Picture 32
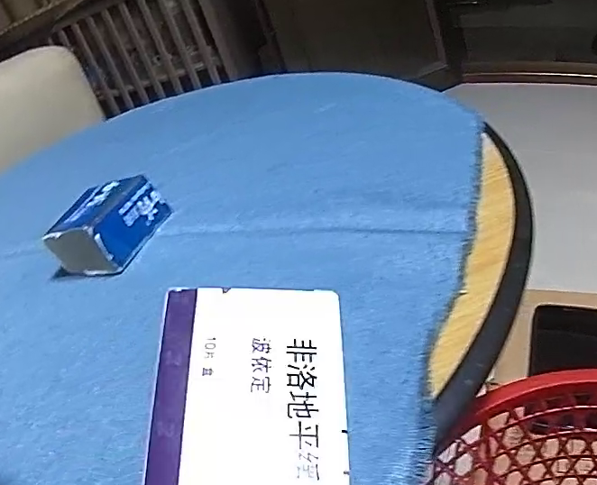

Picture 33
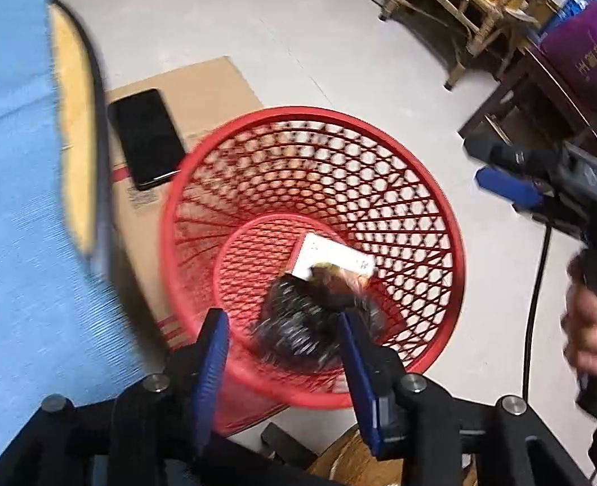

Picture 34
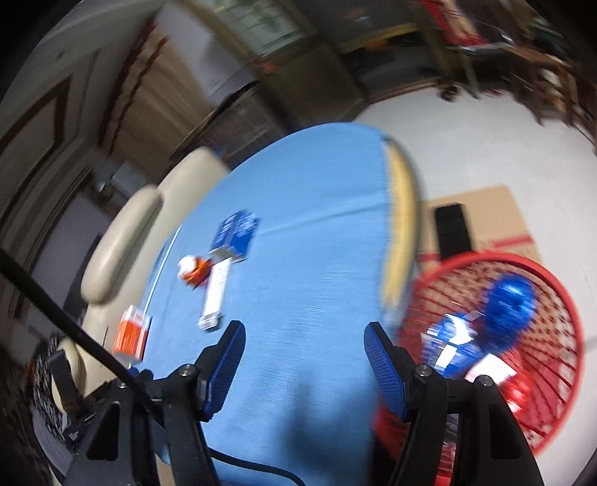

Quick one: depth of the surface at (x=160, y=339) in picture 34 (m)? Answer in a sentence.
Relative to the camera, the surface at (x=160, y=339) in picture 34 sits at a depth of 0.42 meters.
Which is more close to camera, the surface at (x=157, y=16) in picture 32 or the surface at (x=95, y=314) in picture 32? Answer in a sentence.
Comparing the surface at (x=157, y=16) in picture 32 with the surface at (x=95, y=314) in picture 32, the nearer to the camera is the surface at (x=95, y=314) in picture 32.
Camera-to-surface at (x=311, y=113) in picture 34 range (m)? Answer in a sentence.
Measured from the camera, the surface at (x=311, y=113) in picture 34 is 1.71 meters away.
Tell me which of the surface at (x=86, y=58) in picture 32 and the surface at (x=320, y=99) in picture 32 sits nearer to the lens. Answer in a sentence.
When the surface at (x=86, y=58) in picture 32 and the surface at (x=320, y=99) in picture 32 are compared by distance to the camera, the closer is the surface at (x=320, y=99) in picture 32.
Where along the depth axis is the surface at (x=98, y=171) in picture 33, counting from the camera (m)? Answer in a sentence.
Measured from the camera, the surface at (x=98, y=171) in picture 33 is 0.17 meters away.
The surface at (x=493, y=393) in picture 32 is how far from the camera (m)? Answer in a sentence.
The range from the camera to the surface at (x=493, y=393) in picture 32 is 0.27 meters.
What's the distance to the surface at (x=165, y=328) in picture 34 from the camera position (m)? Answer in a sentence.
The surface at (x=165, y=328) in picture 34 lies at roughly 0.44 meters from the camera.
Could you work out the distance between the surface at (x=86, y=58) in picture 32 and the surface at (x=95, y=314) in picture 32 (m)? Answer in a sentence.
The segment joining the surface at (x=86, y=58) in picture 32 and the surface at (x=95, y=314) in picture 32 has a length of 2.36 meters.
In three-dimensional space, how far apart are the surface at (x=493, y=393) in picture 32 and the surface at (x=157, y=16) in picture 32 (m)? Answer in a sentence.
Between the surface at (x=493, y=393) in picture 32 and the surface at (x=157, y=16) in picture 32, the distance is 2.24 meters.
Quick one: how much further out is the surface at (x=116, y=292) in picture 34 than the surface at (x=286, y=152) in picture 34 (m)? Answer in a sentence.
The range offset of the surface at (x=116, y=292) in picture 34 beyond the surface at (x=286, y=152) in picture 34 is 0.09 meters.
